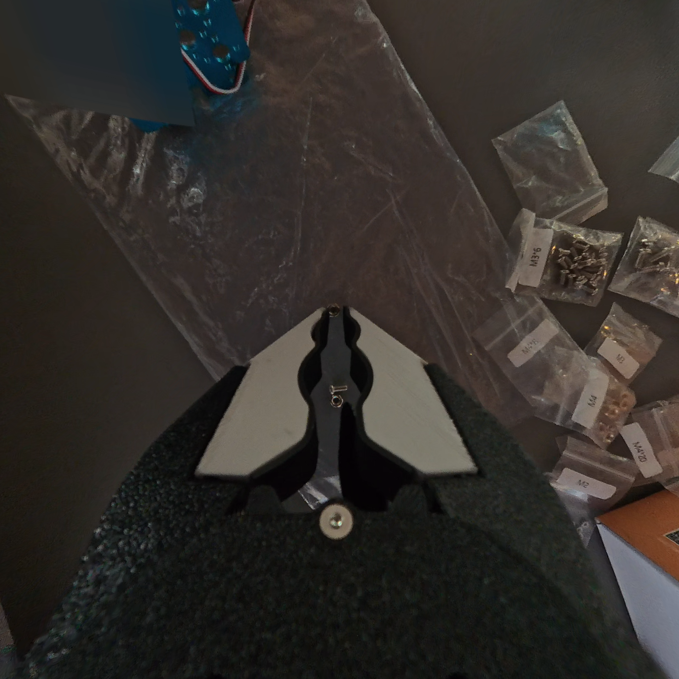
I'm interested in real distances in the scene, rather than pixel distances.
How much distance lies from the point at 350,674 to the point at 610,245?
0.674 ft

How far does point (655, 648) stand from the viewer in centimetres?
16.0

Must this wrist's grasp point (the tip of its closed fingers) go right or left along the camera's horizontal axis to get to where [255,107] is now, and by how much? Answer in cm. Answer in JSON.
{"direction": "left", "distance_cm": 4.2}

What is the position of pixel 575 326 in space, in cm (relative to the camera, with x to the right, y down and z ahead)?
(13.1, -0.7, 15.7)

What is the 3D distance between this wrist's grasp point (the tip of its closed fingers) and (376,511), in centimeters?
11.8

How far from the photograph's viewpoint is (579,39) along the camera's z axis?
0.471 ft

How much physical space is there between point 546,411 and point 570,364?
0.03m

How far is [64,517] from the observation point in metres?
0.17

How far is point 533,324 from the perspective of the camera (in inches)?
6.13

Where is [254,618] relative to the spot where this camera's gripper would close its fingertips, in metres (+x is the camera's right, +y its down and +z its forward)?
(-0.011, 0.055, -0.111)

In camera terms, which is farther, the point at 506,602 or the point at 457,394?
the point at 457,394

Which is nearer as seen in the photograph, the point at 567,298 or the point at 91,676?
the point at 91,676

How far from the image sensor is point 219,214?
0.15 metres

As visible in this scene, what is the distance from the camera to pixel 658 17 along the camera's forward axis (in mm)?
142

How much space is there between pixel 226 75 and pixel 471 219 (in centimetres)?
14.3

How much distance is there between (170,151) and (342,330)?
0.13 m

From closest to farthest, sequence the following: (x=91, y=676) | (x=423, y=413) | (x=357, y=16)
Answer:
(x=91, y=676) → (x=423, y=413) → (x=357, y=16)

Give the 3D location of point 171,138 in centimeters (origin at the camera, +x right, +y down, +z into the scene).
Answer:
(-8.8, -10.5, 14.9)

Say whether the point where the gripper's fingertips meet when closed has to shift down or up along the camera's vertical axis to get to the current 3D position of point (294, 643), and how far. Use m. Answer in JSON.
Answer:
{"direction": "down", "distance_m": 0.056}

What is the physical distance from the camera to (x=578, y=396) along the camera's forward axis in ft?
0.49

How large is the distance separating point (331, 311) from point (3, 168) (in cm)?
18.9

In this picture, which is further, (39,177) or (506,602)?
(39,177)

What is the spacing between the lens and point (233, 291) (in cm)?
15.7

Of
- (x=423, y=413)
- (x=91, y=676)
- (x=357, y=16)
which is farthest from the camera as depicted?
(x=357, y=16)

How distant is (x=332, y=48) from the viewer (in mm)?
145

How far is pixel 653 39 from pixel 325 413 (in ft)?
0.84

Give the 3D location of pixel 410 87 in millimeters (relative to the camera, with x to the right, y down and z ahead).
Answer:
(37, -129, 146)
